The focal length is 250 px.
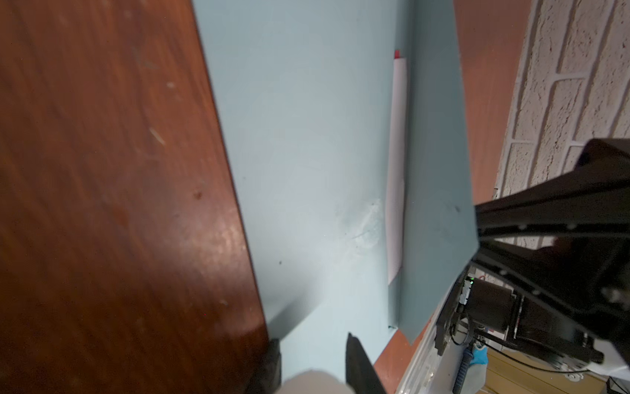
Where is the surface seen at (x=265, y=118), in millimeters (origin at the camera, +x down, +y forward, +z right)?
(-21, 73, -14)

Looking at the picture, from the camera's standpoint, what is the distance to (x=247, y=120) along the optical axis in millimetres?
69

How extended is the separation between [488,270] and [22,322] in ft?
0.531

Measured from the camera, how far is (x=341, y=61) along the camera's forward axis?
0.090 metres

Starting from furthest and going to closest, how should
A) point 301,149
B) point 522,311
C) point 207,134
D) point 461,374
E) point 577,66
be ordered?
point 461,374
point 577,66
point 522,311
point 301,149
point 207,134

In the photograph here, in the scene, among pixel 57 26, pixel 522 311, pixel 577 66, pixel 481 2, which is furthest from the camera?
pixel 577 66

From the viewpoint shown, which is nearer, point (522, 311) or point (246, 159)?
point (246, 159)

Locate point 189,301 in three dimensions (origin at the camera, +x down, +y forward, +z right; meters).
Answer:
(0.027, 0.067, -0.034)

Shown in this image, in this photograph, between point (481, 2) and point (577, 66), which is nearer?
point (481, 2)

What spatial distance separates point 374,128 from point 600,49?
59.1 cm

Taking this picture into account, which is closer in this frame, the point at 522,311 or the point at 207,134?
the point at 207,134

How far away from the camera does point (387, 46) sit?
0.351 feet

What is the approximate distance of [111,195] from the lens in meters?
0.051

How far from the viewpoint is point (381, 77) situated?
0.109 metres

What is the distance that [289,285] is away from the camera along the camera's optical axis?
96mm

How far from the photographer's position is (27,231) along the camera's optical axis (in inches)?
1.69

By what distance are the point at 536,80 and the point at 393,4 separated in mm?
578

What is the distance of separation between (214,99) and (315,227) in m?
0.056

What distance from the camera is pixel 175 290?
0.064m

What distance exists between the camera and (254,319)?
0.282ft

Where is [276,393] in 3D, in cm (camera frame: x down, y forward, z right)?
(5.0, 6.6, -1.0)

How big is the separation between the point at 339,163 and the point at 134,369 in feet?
0.279
